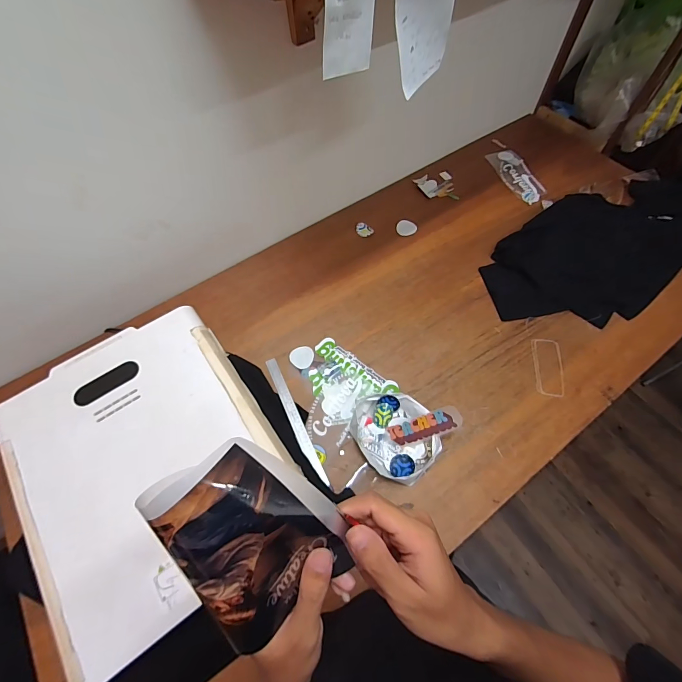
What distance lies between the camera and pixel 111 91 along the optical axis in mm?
701

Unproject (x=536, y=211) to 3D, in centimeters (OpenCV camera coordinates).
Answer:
(60.9, -40.3, 109.2)

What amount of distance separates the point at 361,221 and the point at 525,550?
1397 mm

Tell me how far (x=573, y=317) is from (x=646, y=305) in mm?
222

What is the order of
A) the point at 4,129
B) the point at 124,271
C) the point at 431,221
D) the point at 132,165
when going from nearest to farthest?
the point at 4,129, the point at 132,165, the point at 124,271, the point at 431,221

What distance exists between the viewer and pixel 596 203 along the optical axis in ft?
3.554

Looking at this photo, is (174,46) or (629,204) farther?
(629,204)

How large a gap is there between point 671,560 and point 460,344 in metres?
1.435

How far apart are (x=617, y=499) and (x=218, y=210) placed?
1908mm

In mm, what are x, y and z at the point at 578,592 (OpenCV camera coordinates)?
(898, 951, 1324)

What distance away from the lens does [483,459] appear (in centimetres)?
77.7

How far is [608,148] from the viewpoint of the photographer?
4.080ft

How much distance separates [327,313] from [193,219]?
0.430 meters

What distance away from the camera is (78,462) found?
0.605m

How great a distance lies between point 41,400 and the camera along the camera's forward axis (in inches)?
26.11

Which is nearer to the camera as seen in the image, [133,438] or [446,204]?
[133,438]

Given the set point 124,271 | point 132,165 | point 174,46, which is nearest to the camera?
point 174,46

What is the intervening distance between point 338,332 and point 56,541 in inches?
26.32

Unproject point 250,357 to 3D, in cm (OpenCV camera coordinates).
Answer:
(-23.0, 4.2, 88.7)

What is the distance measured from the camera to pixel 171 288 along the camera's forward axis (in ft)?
3.298

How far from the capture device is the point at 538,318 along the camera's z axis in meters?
0.936

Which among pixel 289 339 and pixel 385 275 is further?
pixel 385 275

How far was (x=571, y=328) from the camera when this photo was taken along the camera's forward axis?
92.0 centimetres
